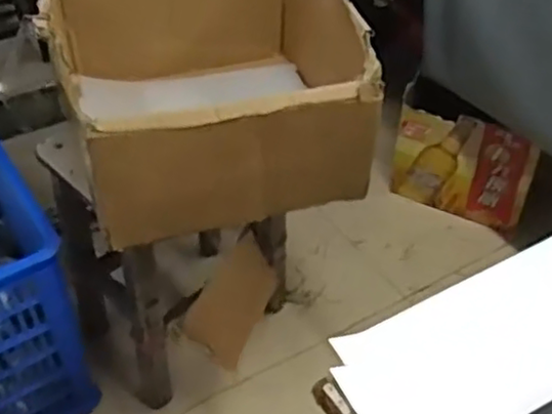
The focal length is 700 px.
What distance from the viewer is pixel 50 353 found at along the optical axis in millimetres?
1137

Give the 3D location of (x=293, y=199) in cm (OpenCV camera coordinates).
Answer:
(2.2, -1.2, 96.2)

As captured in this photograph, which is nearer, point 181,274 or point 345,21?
point 345,21

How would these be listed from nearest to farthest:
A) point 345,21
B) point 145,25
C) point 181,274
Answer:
point 345,21, point 145,25, point 181,274

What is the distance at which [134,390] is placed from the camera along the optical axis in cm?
127.3

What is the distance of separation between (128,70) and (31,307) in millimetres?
469

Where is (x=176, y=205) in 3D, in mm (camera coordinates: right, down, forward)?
(-127, -3, 881)

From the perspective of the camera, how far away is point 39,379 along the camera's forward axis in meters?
1.16

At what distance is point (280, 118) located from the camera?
849mm

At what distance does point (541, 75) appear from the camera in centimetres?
129.9

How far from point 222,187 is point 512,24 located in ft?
2.38

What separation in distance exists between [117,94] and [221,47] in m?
0.23

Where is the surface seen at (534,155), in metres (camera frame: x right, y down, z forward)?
(0.545, -0.111, 1.495)

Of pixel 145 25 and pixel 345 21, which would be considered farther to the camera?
pixel 145 25

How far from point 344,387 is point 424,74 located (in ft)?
4.08

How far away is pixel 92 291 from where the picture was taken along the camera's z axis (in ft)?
4.44

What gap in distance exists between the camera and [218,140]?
836mm

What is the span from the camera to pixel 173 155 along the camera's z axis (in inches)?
32.47

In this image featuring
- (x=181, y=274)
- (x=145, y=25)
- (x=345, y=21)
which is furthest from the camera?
(x=181, y=274)

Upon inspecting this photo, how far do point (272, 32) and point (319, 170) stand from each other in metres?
0.45

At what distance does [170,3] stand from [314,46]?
10.28 inches

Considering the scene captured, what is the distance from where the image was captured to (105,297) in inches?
54.31

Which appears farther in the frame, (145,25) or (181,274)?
(181,274)
